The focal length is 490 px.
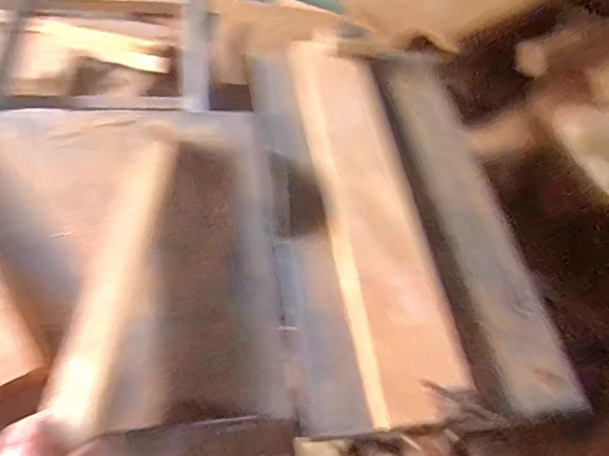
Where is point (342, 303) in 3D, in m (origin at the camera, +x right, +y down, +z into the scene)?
(0.057, 0.114, 0.739)

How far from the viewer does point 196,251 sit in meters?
0.831

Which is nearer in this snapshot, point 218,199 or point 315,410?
point 315,410

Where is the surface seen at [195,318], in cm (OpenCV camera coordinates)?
(-16.9, 14.0, 76.2)

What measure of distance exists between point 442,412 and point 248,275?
354mm

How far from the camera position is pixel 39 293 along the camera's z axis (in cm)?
73.2

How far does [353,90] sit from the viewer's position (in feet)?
3.467

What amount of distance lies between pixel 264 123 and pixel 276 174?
0.238 meters

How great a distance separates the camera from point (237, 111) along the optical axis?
1.110m

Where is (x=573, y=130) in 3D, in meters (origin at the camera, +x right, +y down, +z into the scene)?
(0.597, -0.216, 1.092)

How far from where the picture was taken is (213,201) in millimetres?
884

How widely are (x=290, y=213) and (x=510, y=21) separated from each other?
86.1 centimetres

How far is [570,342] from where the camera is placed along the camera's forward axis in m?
1.246

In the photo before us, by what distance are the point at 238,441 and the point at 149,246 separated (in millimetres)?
713

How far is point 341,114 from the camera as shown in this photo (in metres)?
1.017

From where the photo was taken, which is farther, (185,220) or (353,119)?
(353,119)

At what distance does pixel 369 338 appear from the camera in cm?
71.7

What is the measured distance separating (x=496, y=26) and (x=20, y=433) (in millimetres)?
1388

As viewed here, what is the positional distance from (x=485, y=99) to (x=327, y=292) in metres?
0.984

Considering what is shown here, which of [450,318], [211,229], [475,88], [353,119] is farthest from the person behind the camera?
[475,88]

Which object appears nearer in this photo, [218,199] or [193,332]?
[193,332]

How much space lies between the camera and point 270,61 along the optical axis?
1.169m

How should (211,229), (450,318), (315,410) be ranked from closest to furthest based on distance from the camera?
(315,410) → (450,318) → (211,229)
